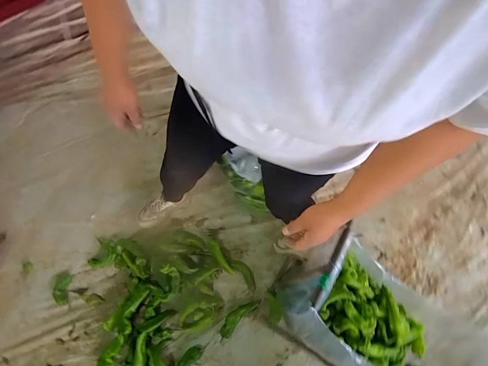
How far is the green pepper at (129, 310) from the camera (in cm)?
109.3
